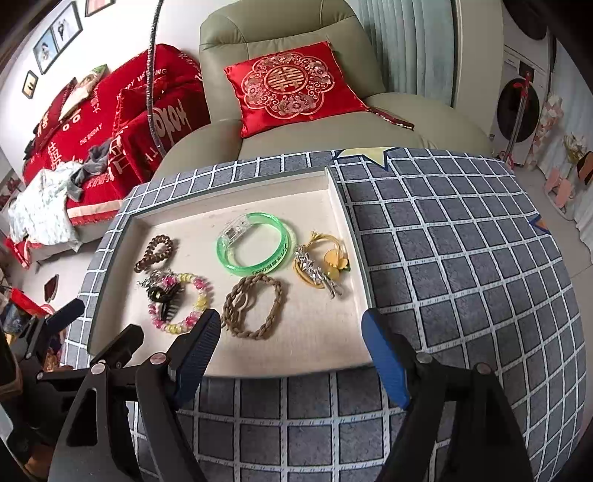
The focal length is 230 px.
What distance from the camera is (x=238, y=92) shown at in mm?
676

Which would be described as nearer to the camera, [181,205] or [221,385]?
[221,385]

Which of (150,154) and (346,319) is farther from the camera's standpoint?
(150,154)

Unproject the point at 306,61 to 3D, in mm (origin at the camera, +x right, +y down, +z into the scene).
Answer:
(42, -634, 623)

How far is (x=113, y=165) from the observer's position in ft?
2.02

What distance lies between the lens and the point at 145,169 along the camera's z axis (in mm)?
674

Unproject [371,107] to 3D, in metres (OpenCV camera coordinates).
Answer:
(0.241, -0.428, 0.615)

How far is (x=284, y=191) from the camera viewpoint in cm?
27.7

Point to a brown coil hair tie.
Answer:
(155, 252)

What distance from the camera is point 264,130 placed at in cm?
65.0

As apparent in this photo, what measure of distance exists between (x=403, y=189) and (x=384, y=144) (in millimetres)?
280

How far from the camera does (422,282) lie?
188 millimetres

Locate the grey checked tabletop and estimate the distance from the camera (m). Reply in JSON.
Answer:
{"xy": [463, 278], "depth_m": 0.180}

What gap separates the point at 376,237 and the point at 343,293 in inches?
2.83

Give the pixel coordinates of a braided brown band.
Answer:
(254, 305)

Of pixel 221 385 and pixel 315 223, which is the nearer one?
pixel 221 385

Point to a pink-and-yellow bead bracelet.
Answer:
(199, 296)

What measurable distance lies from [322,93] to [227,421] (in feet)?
2.62

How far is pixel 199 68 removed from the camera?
99.2cm

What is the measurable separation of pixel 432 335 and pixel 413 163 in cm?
24.5

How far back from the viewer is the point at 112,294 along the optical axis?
213mm

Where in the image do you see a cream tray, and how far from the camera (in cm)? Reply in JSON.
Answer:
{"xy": [307, 356], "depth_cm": 16.5}

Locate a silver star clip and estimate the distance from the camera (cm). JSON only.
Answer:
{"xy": [311, 267], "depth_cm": 20.3}
